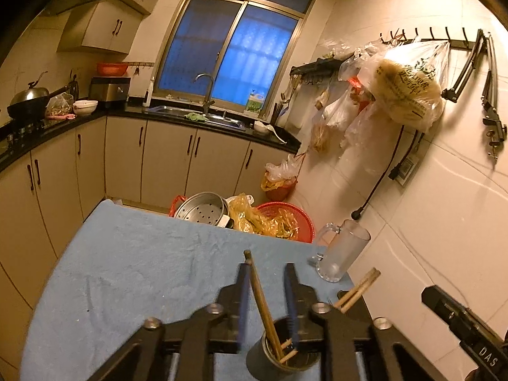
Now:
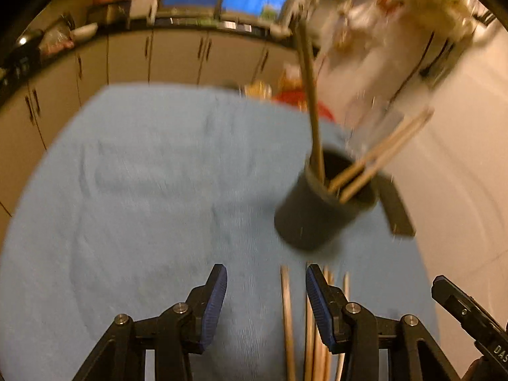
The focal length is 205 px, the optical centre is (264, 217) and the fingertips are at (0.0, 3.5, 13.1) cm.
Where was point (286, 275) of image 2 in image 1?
out of view
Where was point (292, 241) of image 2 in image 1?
[259, 378]
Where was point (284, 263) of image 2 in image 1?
out of view
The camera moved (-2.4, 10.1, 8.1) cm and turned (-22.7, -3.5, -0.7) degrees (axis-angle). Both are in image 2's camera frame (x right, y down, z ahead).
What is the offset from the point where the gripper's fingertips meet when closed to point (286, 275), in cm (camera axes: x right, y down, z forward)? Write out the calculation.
Same point in image 1: out of view, so can't triangulate
Estimated depth: about 20.9 cm
Right of the camera: about 2.2 cm
Down from the camera: about 6.1 cm
From the fingertips = (right, down, depth) - fingertips = (2.2, 6.1, 20.9) - (0.0, 3.5, 13.1) = (2.2, 2.6, 7.8) cm
Between the fingers? no
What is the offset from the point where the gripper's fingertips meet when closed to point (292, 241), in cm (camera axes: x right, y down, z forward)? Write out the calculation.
Same point in image 1: (259, 378)
Lens distortion: too large to triangulate
Estimated depth: about 22.3 cm
Right of the camera = (x - centre x) * depth / focal length = (292 - 264) * 22.3 / 205 = 3.0 cm
Down from the camera = (y - centre y) * depth / focal length = (241 - 217) * 22.3 / 205 = 2.6 cm
From the fingertips = (right, down, depth) - fingertips = (3.0, 2.6, 22.3) - (0.0, 3.5, 13.1) = (3.0, -0.9, 9.2) cm
Between the fingers? no
